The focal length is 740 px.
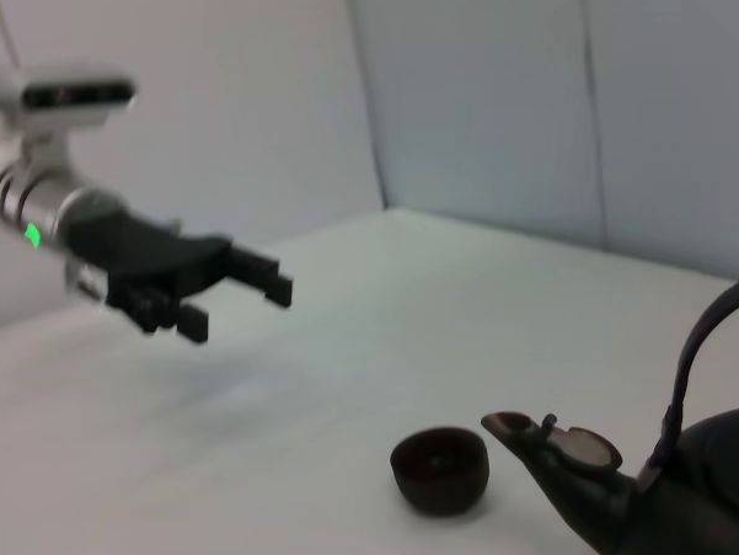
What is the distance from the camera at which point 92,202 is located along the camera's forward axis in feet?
1.676

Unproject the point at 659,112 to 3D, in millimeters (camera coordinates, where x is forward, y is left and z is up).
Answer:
(628, -243, 138)

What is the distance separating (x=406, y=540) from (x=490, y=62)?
556mm

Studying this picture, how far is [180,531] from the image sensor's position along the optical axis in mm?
413

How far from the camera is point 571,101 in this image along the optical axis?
0.709m

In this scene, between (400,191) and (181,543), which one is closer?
(181,543)

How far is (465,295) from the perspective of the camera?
26.63 inches

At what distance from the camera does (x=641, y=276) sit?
2.134 feet

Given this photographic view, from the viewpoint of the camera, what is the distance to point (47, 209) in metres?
0.498

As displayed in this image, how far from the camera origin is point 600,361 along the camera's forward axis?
0.516m

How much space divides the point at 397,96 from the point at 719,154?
1.462 ft

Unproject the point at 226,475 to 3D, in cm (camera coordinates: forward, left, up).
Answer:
(45.7, 8.7, -12.1)

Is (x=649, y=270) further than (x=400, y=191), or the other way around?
(x=400, y=191)

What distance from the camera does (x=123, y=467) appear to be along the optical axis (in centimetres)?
48.8

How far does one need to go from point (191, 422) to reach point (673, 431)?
35.8 centimetres

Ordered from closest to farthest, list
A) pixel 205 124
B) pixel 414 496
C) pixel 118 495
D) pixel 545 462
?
pixel 545 462 → pixel 414 496 → pixel 118 495 → pixel 205 124

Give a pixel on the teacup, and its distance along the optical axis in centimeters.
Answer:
(440, 470), 39.3 centimeters

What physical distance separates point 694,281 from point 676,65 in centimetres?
17.5
